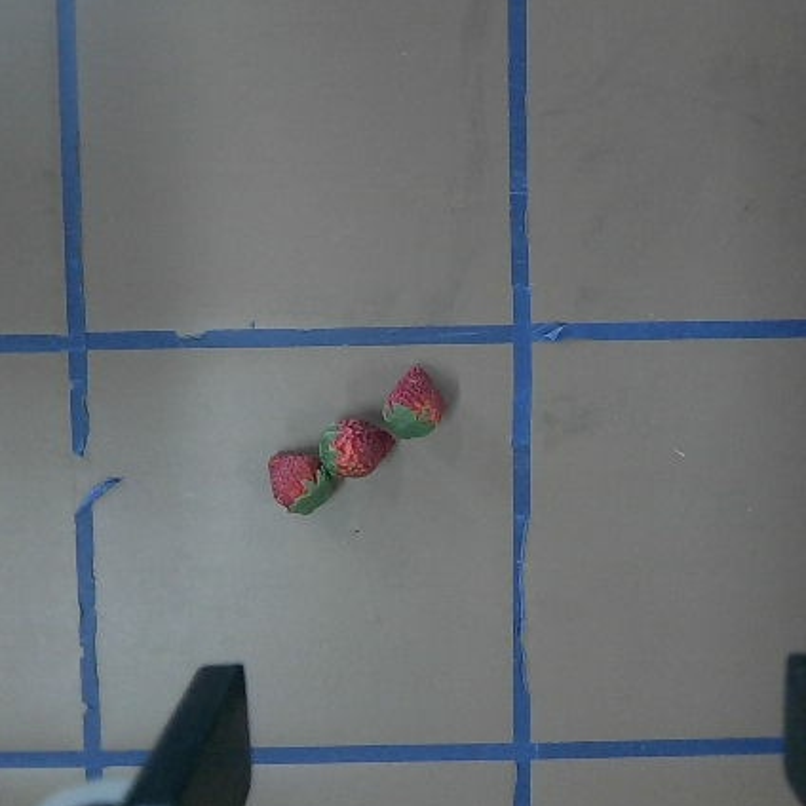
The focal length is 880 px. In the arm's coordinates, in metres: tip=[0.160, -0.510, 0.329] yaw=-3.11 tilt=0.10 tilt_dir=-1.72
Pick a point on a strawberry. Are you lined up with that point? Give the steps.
Strawberry: at (413, 407)
Where the gripper would land: (462, 463)
Offset right in the picture ≈ -0.026 m
Offset up in the picture ≈ 0.033 m
Picture right, in the arm's axes = (cos(yaw), sin(yaw)) = (cos(-3.11), sin(-3.11)) = (-1.000, -0.032)
Picture up, in the arm's axes = (-sin(yaw), cos(yaw)) = (0.032, -1.000)
Move = offset right × picture right + offset up × picture up = -0.026 × (-1.000, -0.032) + 0.033 × (0.032, -1.000) = (0.027, -0.032) m
Target = tip + move = (0.160, -0.510) + (0.027, -0.032) = (0.187, -0.542) m
Distance to move = √(0.027² + (-0.032)²) = 0.042 m
Lined up (within 0.02 m)? 0.042 ≥ 0.02, so no
